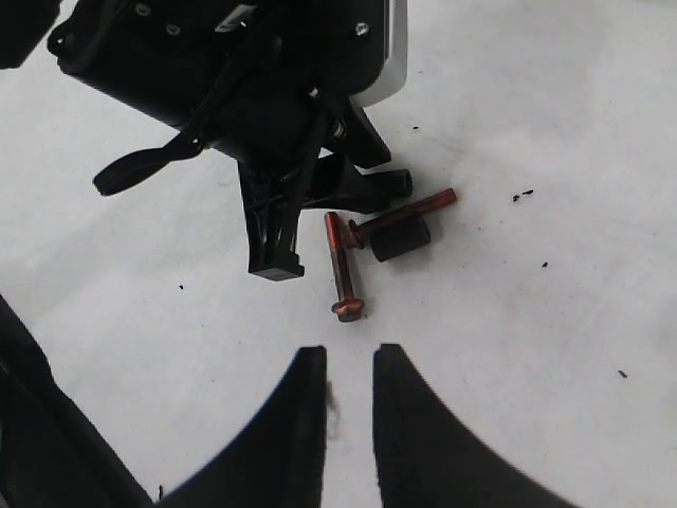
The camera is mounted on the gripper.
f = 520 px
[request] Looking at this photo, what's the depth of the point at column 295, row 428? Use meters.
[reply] Approximately 0.084 meters.
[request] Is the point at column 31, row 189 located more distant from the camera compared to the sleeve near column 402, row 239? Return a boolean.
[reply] True
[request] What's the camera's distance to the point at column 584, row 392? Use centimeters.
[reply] The point at column 584, row 392 sits about 25.0 centimeters away.
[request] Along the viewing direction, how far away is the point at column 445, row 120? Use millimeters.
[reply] About 311 millimeters from the camera.
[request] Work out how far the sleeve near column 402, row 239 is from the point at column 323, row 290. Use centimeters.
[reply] I'd say 6.2 centimeters.
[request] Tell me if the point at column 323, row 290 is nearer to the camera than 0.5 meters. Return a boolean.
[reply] True
